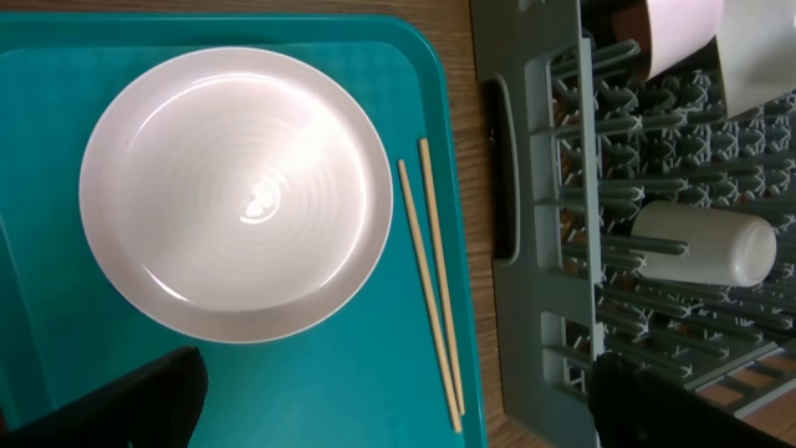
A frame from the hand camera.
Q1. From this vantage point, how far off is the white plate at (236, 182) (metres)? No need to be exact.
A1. approximately 0.26 m

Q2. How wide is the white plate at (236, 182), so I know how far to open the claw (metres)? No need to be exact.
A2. approximately 0.18 m

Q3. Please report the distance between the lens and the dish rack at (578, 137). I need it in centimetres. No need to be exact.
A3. approximately 27 cm

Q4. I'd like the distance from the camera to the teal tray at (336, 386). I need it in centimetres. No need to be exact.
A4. approximately 31 cm

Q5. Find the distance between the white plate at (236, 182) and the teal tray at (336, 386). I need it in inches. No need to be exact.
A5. approximately 7 in

